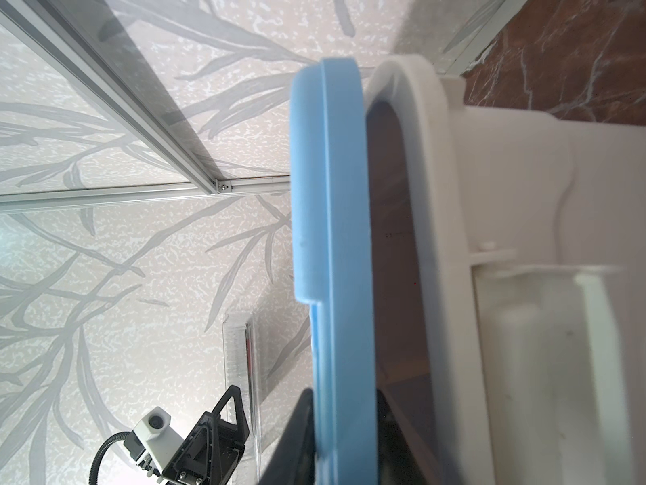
how far the surface at (304, 28) from the surface at (123, 28) Approx. 6.7 in
In this picture, how far from the camera is the surface at (123, 28)? Approx. 10.6 in
At what distance from the camera does the surface at (310, 154) appear? Approx. 2.4 in
Find the depth of the surface at (472, 401). Approx. 2.7 in
Depth check: which is nearer the camera, the surface at (304, 28) or the surface at (77, 249)? The surface at (304, 28)
How far is the surface at (156, 36) beyond the surface at (423, 99) as seen from the camera? Approx. 8.2 in
